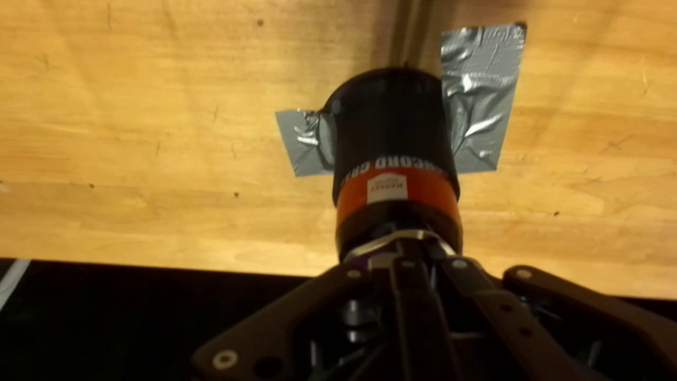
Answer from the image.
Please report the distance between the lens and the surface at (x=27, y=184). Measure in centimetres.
around 36.1cm
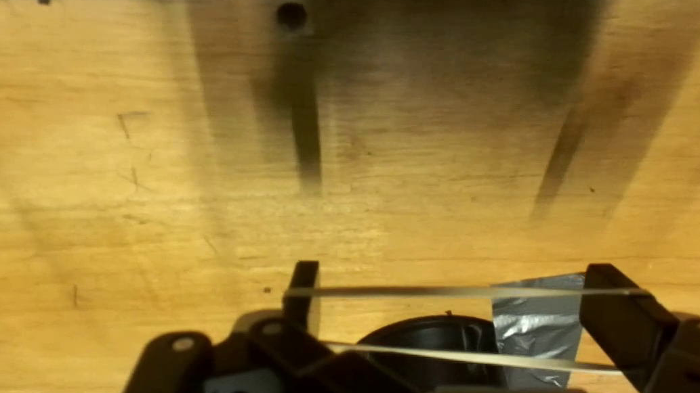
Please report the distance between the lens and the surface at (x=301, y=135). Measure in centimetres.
around 18.2cm
